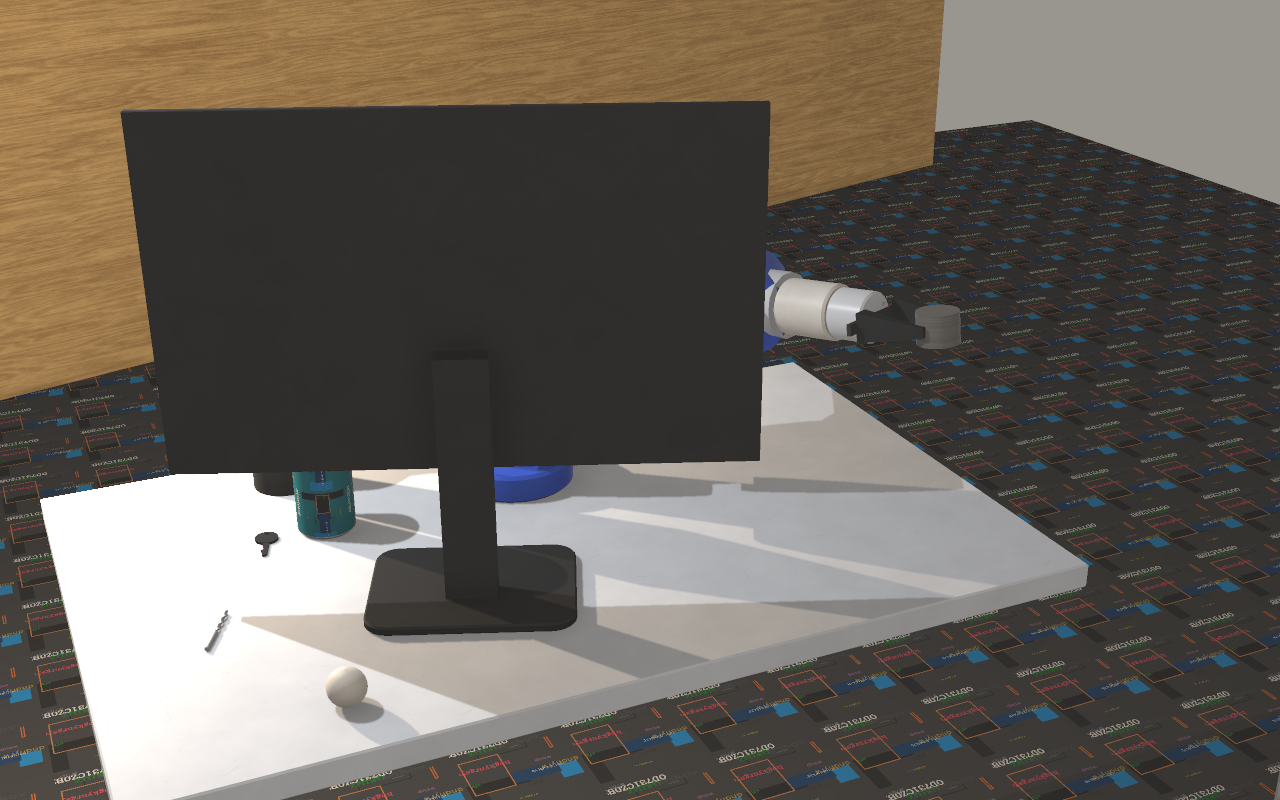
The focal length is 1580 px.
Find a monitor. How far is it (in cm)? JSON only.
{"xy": [455, 309], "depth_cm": 155.2}
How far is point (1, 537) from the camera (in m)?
3.771
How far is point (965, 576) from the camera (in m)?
1.712
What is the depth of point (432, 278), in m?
1.539
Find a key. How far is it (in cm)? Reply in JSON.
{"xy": [266, 541], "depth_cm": 178.3}
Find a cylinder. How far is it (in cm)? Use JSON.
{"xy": [939, 326], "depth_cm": 179.7}
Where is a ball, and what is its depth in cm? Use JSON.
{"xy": [346, 686], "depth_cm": 146.7}
